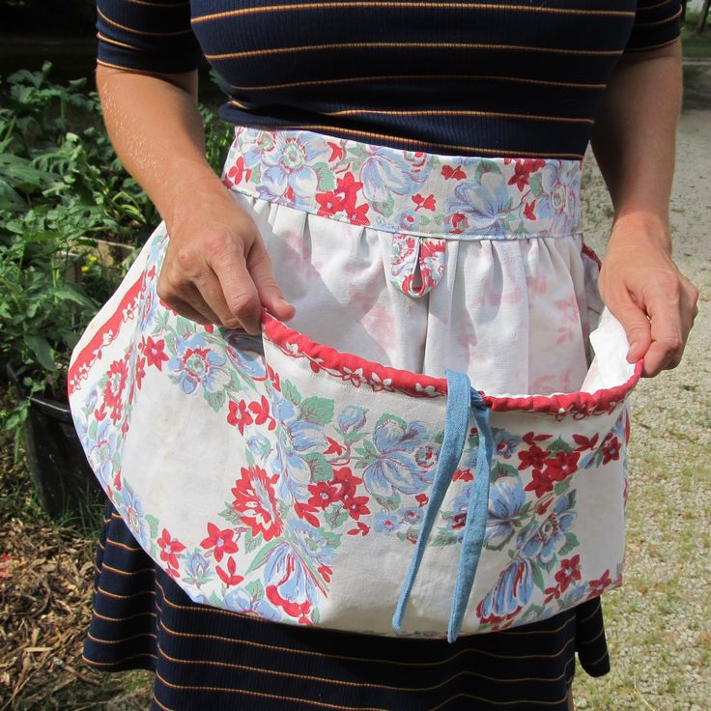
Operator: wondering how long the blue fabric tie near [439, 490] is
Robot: Around 18.7 centimetres.
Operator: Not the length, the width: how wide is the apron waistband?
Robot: Around 6.5 centimetres.
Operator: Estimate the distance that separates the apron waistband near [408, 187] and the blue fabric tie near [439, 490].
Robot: Around 24.4 centimetres.
